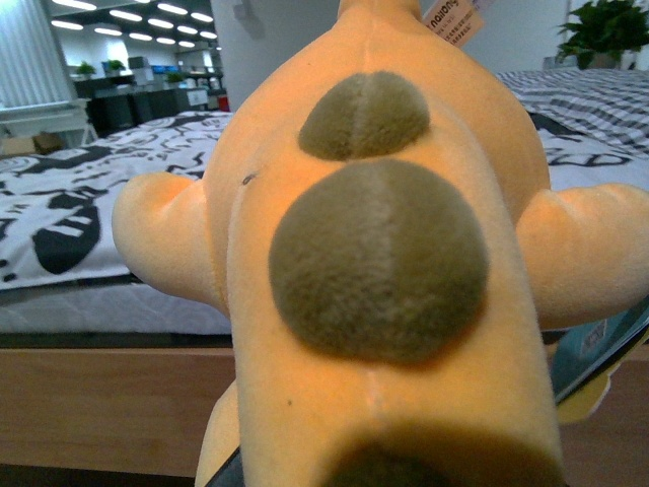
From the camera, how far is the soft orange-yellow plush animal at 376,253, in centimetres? 5.3
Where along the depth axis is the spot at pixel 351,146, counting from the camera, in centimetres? 6.1
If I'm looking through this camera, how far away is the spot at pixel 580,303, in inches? 4.1
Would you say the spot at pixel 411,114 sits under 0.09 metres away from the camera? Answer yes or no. yes
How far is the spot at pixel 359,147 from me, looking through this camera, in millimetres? 61
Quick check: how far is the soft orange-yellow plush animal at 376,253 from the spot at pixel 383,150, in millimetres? 18
